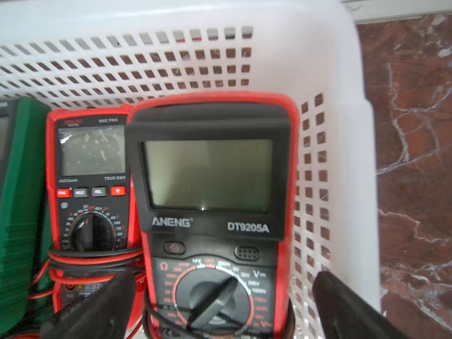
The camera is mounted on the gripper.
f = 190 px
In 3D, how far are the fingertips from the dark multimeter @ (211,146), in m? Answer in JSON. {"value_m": 0.062}
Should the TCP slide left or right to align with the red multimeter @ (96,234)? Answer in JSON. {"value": "left"}
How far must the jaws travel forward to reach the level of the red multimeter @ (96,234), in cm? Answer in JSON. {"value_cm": 5.2}
